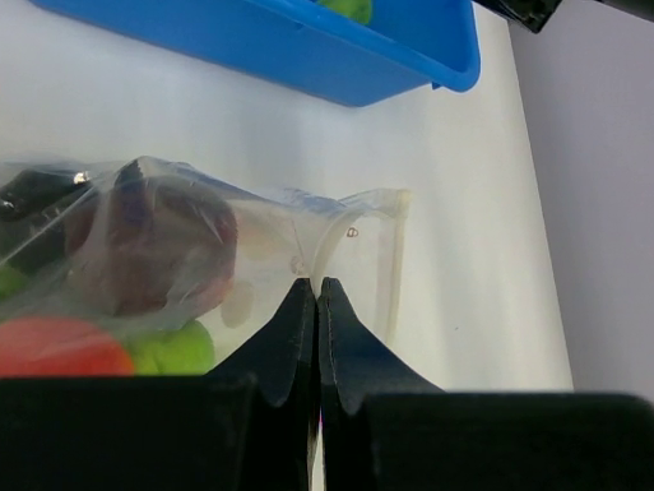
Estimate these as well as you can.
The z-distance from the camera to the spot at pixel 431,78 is 0.41m.
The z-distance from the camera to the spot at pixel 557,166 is 0.76m.
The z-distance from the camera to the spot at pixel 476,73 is 0.45m.
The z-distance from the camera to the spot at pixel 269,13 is 0.33m.
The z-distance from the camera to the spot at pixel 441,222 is 0.58m.
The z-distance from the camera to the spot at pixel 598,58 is 0.73m.
